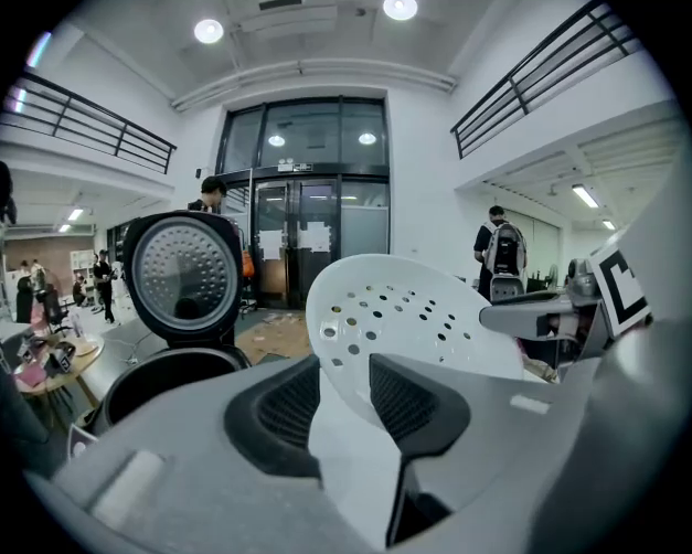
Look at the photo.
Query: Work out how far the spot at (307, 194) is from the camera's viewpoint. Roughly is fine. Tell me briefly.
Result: I'd say 2.8 meters.
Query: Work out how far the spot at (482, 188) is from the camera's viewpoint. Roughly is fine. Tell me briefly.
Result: I'd say 2.4 meters.
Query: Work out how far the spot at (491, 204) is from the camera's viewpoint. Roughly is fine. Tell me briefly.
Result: I'd say 2.6 meters.
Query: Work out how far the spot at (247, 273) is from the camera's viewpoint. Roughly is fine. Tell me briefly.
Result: I'd say 2.5 meters.
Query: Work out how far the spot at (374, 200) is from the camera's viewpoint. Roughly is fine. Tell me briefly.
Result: I'd say 2.8 meters.
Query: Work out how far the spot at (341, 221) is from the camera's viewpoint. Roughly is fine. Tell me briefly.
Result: I'd say 2.9 meters.
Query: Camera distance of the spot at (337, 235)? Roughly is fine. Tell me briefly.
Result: Estimated at 2.9 meters.
